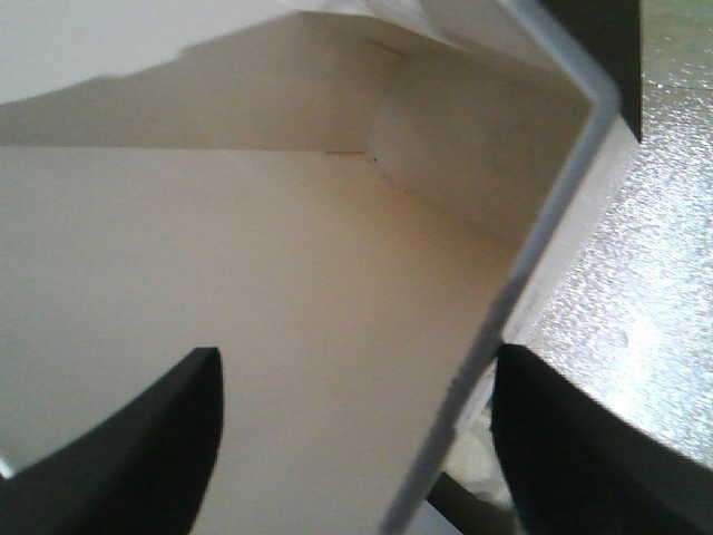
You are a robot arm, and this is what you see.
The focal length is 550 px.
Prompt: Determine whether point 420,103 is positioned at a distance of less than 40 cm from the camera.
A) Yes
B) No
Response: B

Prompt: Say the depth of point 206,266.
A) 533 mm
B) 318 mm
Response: B

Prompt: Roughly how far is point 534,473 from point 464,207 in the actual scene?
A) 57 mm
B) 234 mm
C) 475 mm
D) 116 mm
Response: C

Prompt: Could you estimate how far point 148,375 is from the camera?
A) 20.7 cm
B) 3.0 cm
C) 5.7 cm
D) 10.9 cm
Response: A

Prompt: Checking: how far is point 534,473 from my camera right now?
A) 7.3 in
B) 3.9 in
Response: B

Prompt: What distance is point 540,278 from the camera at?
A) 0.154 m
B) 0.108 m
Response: B

